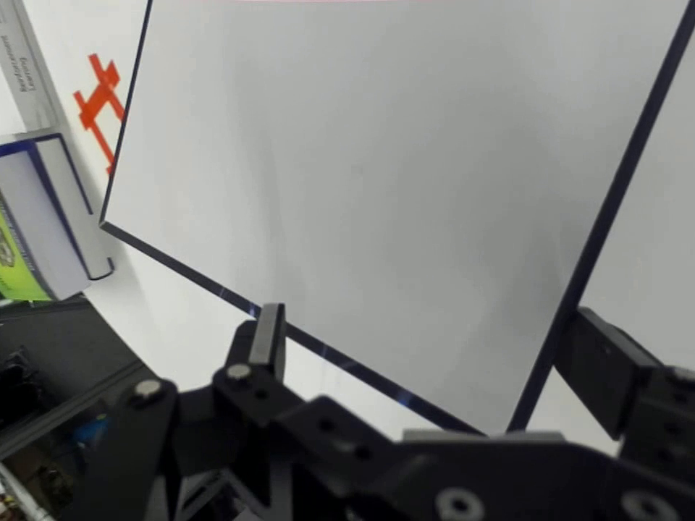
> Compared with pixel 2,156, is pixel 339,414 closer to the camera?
yes
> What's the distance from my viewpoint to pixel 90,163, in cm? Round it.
~56 centimeters
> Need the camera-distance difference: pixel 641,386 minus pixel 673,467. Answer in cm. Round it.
~4 centimeters
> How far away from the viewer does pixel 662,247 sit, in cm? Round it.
~24 centimeters
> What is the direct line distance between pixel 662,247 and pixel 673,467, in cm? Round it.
~19 centimeters
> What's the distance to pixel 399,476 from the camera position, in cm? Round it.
~8 centimeters
